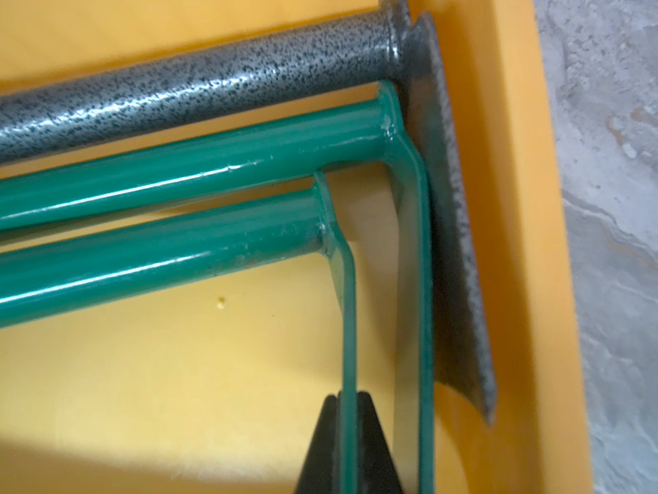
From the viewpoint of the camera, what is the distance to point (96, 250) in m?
0.111

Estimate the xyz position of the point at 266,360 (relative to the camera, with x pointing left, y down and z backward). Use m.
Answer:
(0.025, 0.042, -0.136)

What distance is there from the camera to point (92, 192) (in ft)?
0.378

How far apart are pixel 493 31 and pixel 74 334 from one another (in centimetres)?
18.5

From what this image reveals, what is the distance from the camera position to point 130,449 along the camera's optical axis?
14.4 centimetres

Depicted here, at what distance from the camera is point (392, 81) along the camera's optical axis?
4.26 inches

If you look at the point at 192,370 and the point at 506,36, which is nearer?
the point at 506,36

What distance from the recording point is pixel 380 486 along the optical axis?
6.4 cm

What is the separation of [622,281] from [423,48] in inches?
4.16

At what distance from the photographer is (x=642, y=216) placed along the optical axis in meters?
0.111

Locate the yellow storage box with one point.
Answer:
(531, 194)

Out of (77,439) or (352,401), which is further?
(77,439)

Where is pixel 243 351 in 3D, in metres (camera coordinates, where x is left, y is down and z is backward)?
(0.035, 0.040, -0.139)

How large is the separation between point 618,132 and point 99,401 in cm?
23.7

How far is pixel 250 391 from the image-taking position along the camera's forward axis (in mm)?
137

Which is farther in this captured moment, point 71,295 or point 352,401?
point 71,295

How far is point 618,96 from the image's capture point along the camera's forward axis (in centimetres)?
11.8

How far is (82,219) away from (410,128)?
119mm
